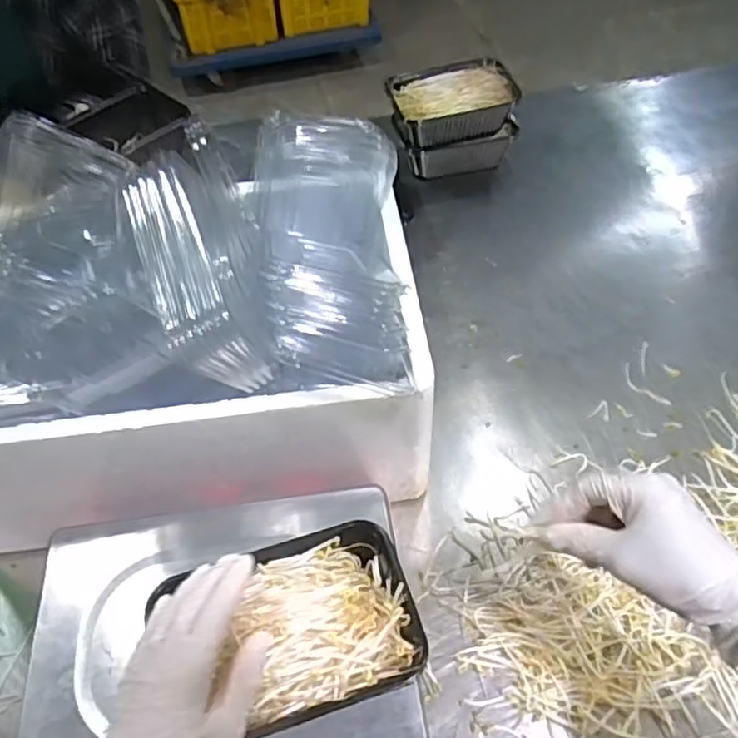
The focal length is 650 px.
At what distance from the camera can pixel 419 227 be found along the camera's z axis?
95.3 centimetres

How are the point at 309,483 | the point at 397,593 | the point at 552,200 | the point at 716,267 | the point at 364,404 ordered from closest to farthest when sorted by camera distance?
the point at 397,593 → the point at 364,404 → the point at 309,483 → the point at 716,267 → the point at 552,200

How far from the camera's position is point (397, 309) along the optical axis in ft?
1.884

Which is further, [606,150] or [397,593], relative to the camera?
[606,150]

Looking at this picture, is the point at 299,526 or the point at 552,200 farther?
the point at 552,200

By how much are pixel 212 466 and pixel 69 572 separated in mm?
144

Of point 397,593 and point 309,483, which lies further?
point 309,483

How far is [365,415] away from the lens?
0.553m

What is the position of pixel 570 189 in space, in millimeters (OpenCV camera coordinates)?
(311, -277, 1004)

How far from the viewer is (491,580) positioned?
0.629 meters

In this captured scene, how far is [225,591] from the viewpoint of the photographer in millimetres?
410

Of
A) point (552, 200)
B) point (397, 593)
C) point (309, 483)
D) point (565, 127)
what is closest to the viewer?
point (397, 593)

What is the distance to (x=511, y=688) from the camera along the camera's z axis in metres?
0.570

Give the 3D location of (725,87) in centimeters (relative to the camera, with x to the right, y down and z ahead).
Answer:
(65.3, -51.6, 119.3)

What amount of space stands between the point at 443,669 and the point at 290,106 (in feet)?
8.165

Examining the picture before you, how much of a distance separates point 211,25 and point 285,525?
2.543m

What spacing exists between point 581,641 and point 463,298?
44.6cm

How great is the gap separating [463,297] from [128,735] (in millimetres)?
646

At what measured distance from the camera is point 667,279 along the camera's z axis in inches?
34.53

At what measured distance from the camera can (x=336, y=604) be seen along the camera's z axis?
1.473 ft

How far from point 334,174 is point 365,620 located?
43.3 centimetres

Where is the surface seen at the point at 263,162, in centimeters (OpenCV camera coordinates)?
(-10.3, -20.1, 63.4)

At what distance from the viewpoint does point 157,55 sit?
254.2cm
